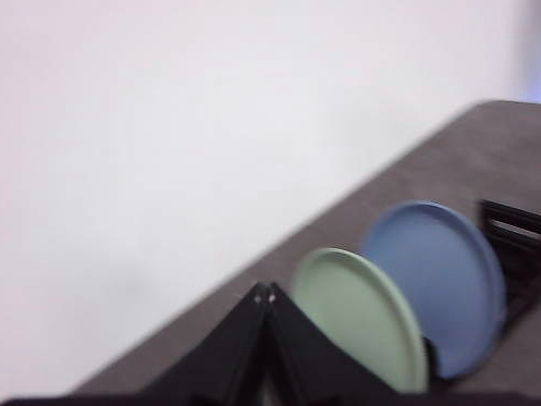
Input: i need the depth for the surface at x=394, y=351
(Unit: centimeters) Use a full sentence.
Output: The estimated depth of the surface at x=394, y=351 from the camera is 47.9 cm.
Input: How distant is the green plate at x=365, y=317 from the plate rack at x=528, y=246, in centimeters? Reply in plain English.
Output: Straight-line distance, the plate rack at x=528, y=246 to the green plate at x=365, y=317: 27.1 cm.
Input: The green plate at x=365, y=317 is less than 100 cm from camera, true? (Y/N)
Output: Y.
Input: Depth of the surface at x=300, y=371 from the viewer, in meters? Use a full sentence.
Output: Looking through the camera, the surface at x=300, y=371 is about 0.086 m away.
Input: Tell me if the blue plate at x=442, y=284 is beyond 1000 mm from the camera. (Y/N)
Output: N.
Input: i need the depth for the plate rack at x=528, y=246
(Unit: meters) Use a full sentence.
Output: Measured from the camera, the plate rack at x=528, y=246 is 0.642 m away.
